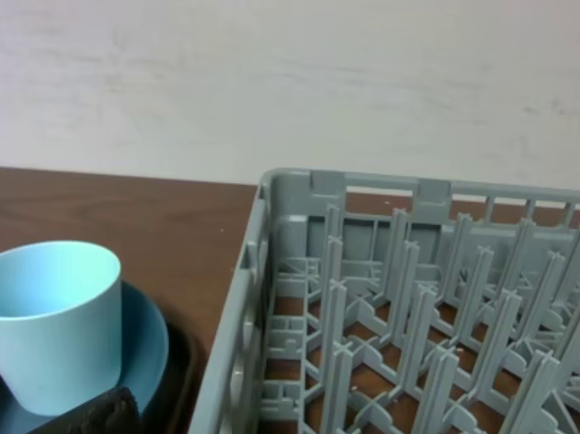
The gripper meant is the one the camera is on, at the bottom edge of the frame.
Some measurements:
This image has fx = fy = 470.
State whether the light-blue cup appears left or right of the gripper. -> left
How far is it, along the gripper's heading, from the fingertips to the light-blue cup in cm? Leave out the unit. -> 11.9
